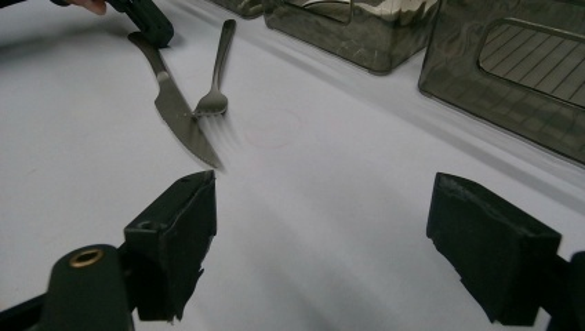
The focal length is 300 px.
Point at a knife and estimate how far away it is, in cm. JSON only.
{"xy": [173, 108], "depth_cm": 22.8}
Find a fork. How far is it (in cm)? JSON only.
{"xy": [211, 106], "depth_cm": 22.5}
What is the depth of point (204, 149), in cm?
19.8
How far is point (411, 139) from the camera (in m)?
0.184
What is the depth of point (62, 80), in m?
0.278
